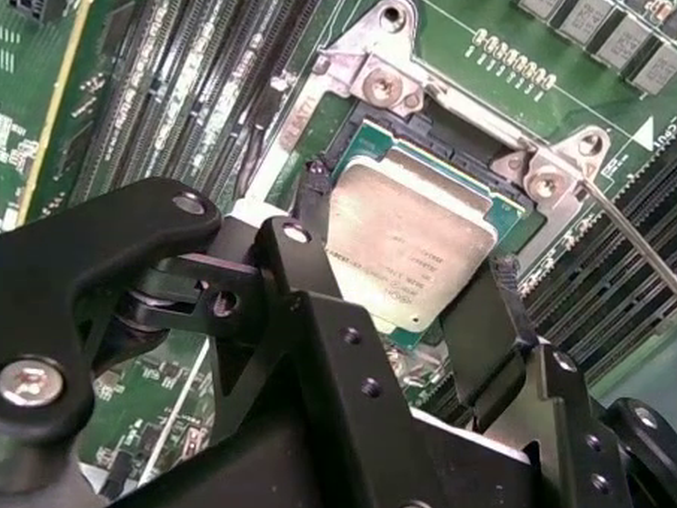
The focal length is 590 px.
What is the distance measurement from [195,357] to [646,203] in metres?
0.137

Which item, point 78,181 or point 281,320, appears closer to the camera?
point 281,320

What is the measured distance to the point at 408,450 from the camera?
7.2cm

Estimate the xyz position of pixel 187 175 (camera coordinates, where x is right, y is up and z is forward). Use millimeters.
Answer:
(-38, 20, 150)

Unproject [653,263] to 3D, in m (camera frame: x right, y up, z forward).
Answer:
(0.062, -0.002, 0.114)

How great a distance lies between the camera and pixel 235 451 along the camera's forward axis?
0.070m

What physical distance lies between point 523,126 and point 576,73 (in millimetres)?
16

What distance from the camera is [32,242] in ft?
0.269

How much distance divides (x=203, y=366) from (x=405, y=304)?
0.072 meters

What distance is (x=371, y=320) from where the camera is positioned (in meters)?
0.093

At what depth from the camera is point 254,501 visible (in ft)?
0.211

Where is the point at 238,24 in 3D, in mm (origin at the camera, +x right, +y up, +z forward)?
(-22, 50, 130)

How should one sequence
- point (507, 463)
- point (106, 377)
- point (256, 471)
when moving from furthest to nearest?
point (106, 377) → point (507, 463) → point (256, 471)

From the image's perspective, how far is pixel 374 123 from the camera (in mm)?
137

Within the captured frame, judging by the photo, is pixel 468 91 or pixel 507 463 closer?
pixel 507 463

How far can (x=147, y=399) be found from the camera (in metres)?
0.199

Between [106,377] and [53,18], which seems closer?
[53,18]

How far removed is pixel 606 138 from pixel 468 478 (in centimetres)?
9.2

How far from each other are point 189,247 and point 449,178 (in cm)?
6.7

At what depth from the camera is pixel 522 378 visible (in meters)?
0.120

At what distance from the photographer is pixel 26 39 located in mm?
136

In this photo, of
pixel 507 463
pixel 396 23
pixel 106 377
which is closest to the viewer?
pixel 507 463

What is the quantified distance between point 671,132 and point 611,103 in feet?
0.057
